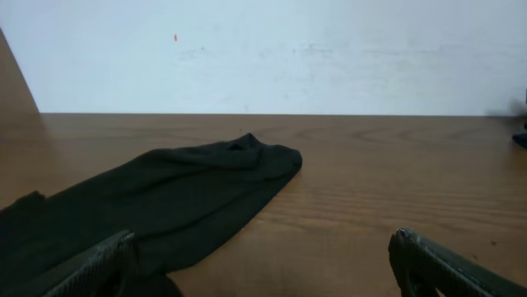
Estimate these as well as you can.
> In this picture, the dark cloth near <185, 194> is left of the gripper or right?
Left.
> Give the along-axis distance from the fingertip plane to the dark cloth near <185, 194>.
22.6cm.
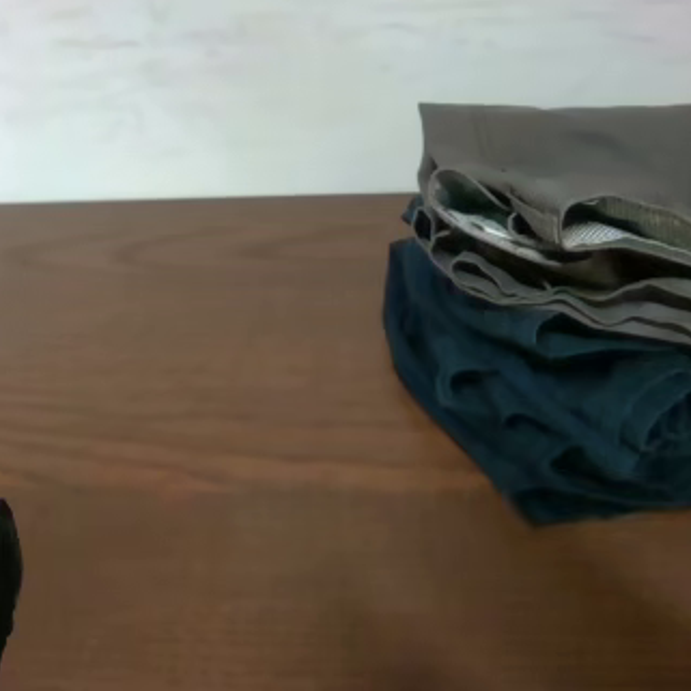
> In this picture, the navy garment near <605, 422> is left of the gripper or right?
Right.
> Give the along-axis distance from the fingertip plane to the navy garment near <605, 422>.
17.5cm.
